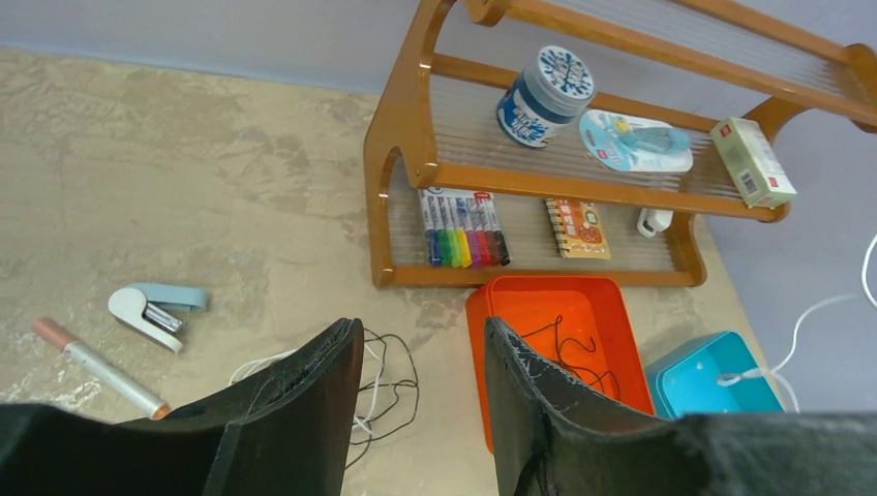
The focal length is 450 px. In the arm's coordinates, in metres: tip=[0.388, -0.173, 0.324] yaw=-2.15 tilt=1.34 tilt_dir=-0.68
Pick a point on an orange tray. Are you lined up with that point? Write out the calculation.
Orange tray: pixel (565, 310)
Going straight down, the gripper lands at: (302, 428)
Offset right in the image: about 0.301 m
Offset up in the image: about 0.152 m
Image right, in the arm's axes = (cos(yaw), sin(yaw)) = (cos(-2.15), sin(-2.15)) = (-0.547, -0.837)
Image up, in the arm's axes = (-sin(yaw), cos(yaw)) = (0.837, -0.547)
Move = offset right * image right + offset up * image up = 0.301 * (-0.547, -0.837) + 0.152 * (0.837, -0.547) = (-0.037, -0.335) m
Target = tip + move = (0.388, -0.173) + (-0.037, -0.335) = (0.351, -0.508) m
Distance to move = sqrt((-0.037)^2 + (-0.335)^2) = 0.337 m
Lined up (within 0.02 m)? 0.337 >= 0.02, so no
